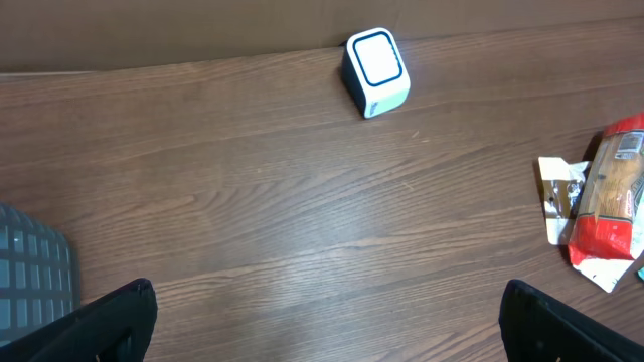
From the lens, the surface at column 571, row 105 is about 0.66 meters away.
Measured from the camera, the surface at column 369, row 46 is 0.54 meters away.
As far as I can tell, the surface at column 343, row 248 is 0.51 meters from the camera.
Subtracting the depth of the surface at column 30, row 248 from that of the surface at column 401, row 136 gives 0.24 meters.
In this image, the depth of the surface at column 216, row 210 is roughly 0.51 meters.
The estimated distance from the surface at column 571, row 105 to the surface at column 369, row 46 is 0.45 meters.
The real-world distance between the surface at column 574, row 226 and the surface at column 401, row 136 is approximately 0.33 meters.
Looking through the camera, the surface at column 574, row 226 is about 0.56 meters away.
